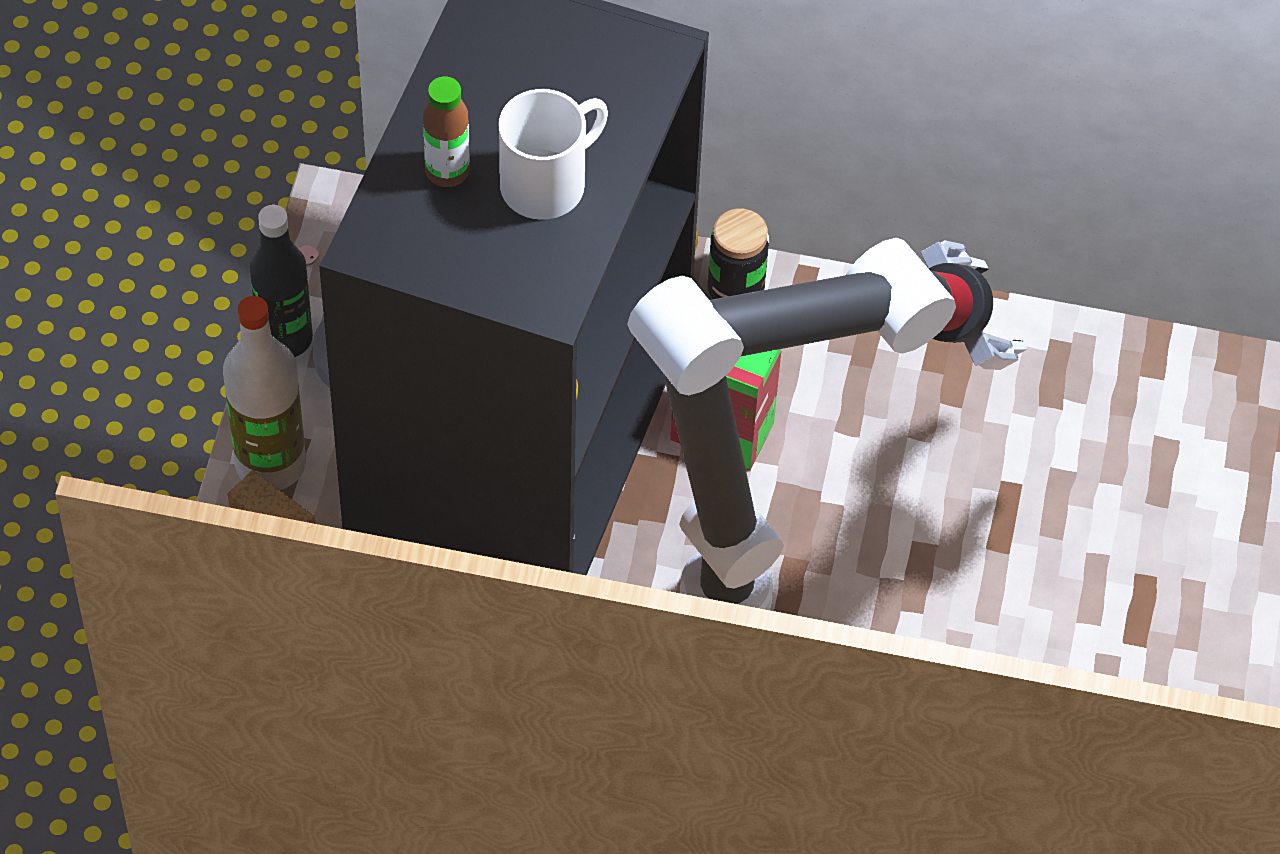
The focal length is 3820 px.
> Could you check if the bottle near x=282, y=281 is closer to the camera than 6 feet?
Nope.
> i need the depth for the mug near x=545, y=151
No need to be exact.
Somewhere near 12 feet.
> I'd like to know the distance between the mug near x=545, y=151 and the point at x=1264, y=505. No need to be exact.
That's roughly 3 feet.
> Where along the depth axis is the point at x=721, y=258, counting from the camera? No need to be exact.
The depth is 14 feet.
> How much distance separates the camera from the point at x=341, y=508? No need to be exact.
Close to 13 feet.
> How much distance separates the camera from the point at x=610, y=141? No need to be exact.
12 feet.
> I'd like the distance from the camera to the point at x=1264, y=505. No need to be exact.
It's about 13 feet away.
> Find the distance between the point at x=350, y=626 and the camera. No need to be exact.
Somewhere near 12 feet.
